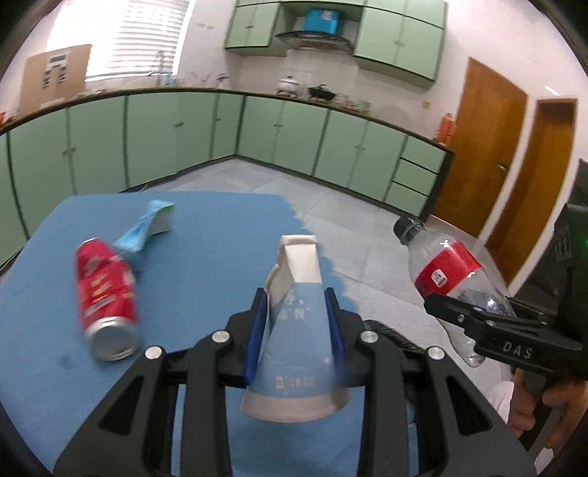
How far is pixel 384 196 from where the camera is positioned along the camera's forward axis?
195.8cm

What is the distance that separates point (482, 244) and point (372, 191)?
161.5 cm

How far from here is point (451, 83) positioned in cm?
153.6

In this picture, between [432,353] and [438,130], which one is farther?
[438,130]

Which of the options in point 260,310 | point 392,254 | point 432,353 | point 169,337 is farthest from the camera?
point 392,254

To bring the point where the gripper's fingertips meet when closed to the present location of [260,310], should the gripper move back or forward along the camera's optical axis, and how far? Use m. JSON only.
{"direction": "back", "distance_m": 0.033}

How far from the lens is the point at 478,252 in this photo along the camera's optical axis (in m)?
1.793

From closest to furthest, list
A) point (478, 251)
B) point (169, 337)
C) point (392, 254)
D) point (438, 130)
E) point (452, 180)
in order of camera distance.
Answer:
point (169, 337)
point (392, 254)
point (438, 130)
point (478, 251)
point (452, 180)

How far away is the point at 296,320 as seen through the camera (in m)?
0.086

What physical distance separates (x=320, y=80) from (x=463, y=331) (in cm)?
274.6

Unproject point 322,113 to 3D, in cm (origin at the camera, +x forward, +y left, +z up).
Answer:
(181.9, -23.5, 116.1)

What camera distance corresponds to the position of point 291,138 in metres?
2.047

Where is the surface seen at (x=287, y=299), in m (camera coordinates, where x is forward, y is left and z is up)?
(0.093, 0.004, -0.025)

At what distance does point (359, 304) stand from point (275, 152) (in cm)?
177.0

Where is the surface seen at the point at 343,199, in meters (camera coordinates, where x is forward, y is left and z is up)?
(1.954, -0.414, 0.364)

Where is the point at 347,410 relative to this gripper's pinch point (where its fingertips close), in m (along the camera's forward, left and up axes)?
(0.025, -0.046, -0.116)

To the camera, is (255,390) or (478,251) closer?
(255,390)

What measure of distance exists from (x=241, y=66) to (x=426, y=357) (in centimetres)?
333.4

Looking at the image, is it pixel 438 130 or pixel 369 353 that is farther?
pixel 438 130

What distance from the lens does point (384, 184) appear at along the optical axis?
1907mm

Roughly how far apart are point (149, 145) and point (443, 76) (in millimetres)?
2864

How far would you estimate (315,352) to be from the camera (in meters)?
0.078

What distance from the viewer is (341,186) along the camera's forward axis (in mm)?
2083

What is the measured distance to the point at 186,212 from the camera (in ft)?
1.183

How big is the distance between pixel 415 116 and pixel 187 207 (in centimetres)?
247.2

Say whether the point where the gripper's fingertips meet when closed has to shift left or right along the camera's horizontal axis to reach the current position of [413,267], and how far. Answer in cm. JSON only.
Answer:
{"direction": "right", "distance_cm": 9.5}

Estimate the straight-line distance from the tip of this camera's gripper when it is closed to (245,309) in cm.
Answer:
12.1
